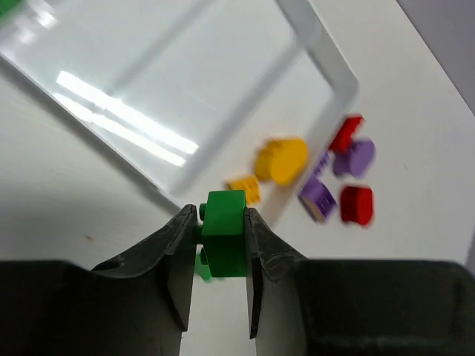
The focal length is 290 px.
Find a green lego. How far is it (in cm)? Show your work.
Position in the image: (223, 211)
Edge pixels: (222, 191), (223, 277)
Size in pixels = √((223 − 222)² + (277 − 191)²) = 86 px
True size ≈ 4.1 cm
Distance = focal length × true size / size in pixels = 290 × 4.1 / 86 = 13.8 cm
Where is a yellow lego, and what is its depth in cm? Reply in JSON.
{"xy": [248, 183], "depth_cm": 32.9}
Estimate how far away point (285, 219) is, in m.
0.393
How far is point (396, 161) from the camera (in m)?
0.517
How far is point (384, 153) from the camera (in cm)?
49.6
